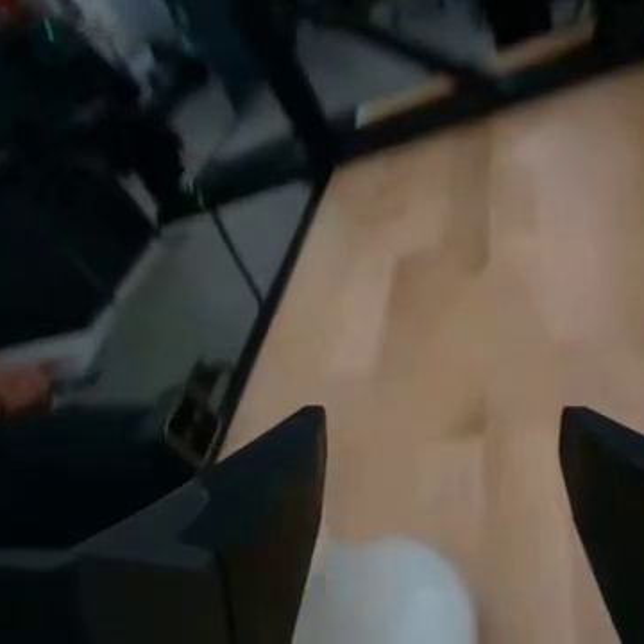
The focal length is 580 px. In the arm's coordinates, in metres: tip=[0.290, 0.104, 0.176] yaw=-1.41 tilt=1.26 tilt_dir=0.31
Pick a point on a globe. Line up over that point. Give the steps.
Globe: at (387, 600)
Where the gripper would land: below the image
Gap right in the image ≈ -0.098 m
Gap up in the image ≈ 0.064 m
Image right, in the arm's axes = (cos(yaw), sin(yaw)) = (cos(-1.41), sin(-1.41)) = (0.160, -0.987)
Image up, in the arm's axes = (-sin(yaw), cos(yaw)) = (0.987, 0.160)
Move = gap right × image right + gap up × image up = -0.098 × (0.160, -0.987) + 0.064 × (0.987, 0.160) = (0.047, 0.107) m
Goal = tip + move = (0.290, 0.104) + (0.047, 0.107) = (0.337, 0.211) m
Length of the move = √(0.047² + 0.107²) = 0.117 m
Lined up before moving (within 0.02 m)? 0.117 ≥ 0.02, so no
